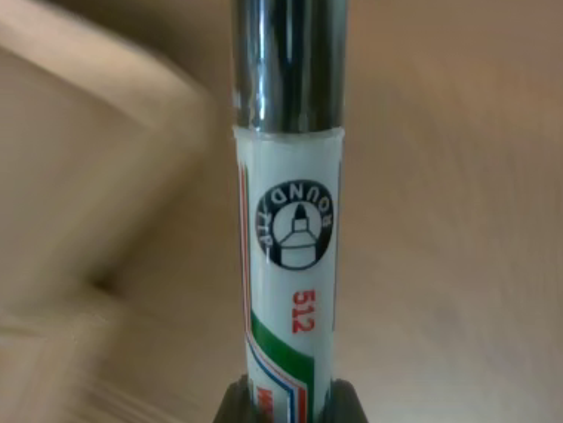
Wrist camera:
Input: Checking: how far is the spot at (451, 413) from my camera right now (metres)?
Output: That's 0.278 metres.
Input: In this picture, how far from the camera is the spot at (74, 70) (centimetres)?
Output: About 29.6 centimetres.
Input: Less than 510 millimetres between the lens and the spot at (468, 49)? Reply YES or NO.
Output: YES
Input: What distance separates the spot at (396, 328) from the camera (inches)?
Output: Somewhere near 11.1 inches.
